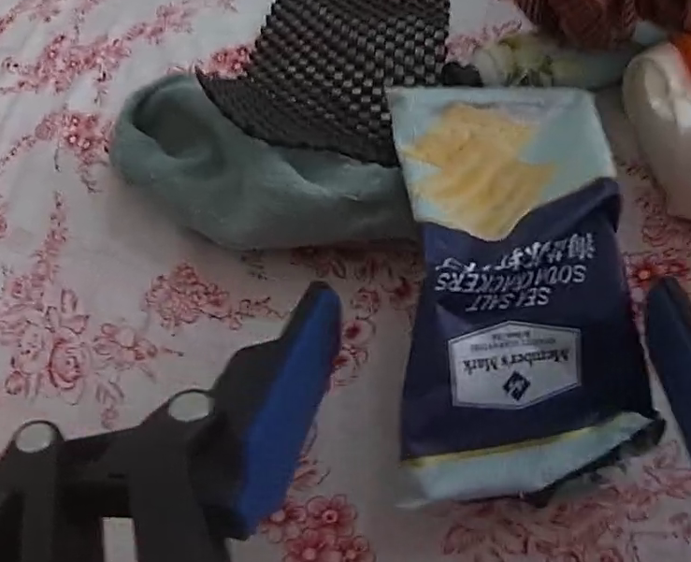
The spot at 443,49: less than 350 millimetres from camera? yes
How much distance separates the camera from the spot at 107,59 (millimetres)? 229 millimetres
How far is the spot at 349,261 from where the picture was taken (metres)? 0.159 metres
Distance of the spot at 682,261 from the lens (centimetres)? 13.9 centimetres
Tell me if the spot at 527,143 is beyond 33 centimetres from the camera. no
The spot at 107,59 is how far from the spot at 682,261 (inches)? 9.4 inches
